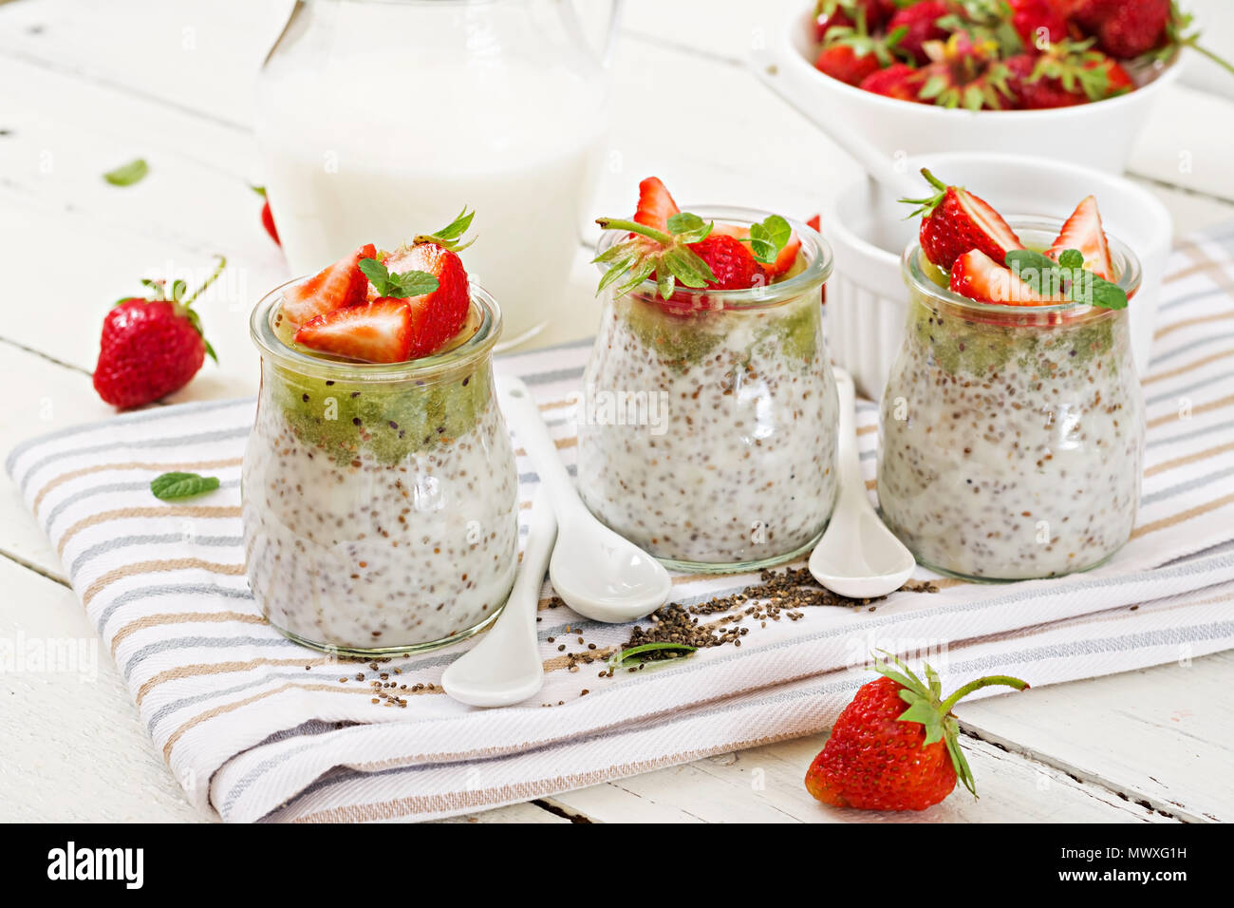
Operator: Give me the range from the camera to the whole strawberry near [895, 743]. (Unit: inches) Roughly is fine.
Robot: 19 inches.
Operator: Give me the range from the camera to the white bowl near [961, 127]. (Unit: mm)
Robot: 698 millimetres.
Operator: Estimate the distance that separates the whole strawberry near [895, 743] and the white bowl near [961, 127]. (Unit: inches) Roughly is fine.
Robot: 11 inches.
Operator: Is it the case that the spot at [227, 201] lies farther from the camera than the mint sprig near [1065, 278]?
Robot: Yes.
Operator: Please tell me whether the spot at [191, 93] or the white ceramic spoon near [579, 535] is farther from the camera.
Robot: The spot at [191, 93].
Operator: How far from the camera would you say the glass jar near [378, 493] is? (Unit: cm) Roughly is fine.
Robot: 51 centimetres.
